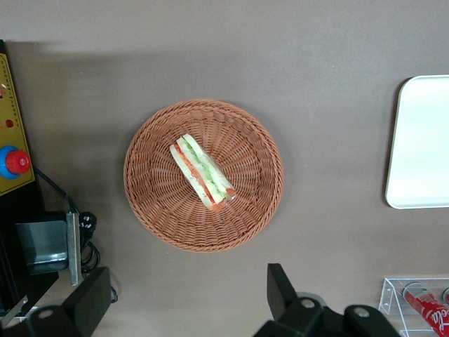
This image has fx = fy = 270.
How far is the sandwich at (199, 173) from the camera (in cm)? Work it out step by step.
Actual size ≈ 5.5 cm
Opposite edges: (189, 181), (215, 162)
Size in the image = √((215 - 189)² + (181 - 162)²) = 32 px
Depth = focal length × actual size / size in the image = 270 × 5.5 / 32 = 46.4 cm
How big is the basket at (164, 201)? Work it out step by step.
Actual size ≈ 28.9 cm
Opposite edges: (124, 175), (283, 175)
Size in the image = 283 - 124 = 159 px
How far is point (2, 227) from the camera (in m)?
0.454
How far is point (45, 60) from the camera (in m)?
0.490
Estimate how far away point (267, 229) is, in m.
0.587
